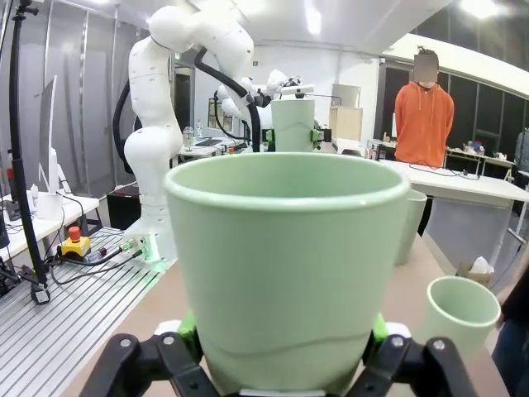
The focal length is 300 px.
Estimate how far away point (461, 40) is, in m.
4.30
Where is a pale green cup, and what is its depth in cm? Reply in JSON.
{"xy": [287, 252], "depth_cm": 6.3}
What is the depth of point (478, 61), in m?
4.38
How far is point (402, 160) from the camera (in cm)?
209.4
